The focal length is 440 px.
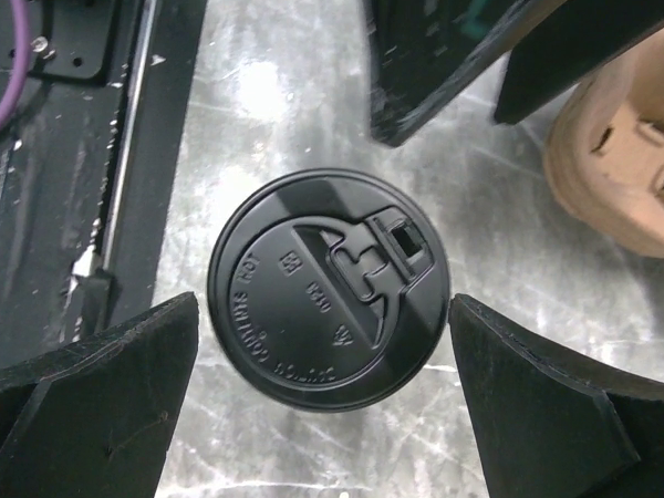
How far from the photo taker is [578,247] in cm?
27.3

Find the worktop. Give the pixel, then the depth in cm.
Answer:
(288, 87), 28.3 cm

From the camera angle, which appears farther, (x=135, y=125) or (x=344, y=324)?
(x=135, y=125)

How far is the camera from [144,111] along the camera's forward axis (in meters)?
0.28

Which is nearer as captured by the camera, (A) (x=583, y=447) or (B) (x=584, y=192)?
(A) (x=583, y=447)

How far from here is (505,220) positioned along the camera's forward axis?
0.901ft

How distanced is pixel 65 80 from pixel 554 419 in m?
0.32

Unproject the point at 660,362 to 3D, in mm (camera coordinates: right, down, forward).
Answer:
(206, 71, 266)

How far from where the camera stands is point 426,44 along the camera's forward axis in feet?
0.39

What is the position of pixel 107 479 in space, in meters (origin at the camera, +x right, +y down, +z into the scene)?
(-0.048, 0.049, 0.093)

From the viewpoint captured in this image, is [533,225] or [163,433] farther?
[533,225]

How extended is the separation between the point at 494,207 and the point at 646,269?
10.6cm

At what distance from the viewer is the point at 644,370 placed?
10.46 inches

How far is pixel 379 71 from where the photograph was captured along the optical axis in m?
0.14

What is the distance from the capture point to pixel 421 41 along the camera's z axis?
0.12 m

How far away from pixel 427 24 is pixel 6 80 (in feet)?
0.93

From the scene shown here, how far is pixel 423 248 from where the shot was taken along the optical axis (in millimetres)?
150

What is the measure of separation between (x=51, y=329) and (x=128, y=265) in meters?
0.06

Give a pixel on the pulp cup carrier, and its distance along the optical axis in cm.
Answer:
(630, 154), 25.0 cm
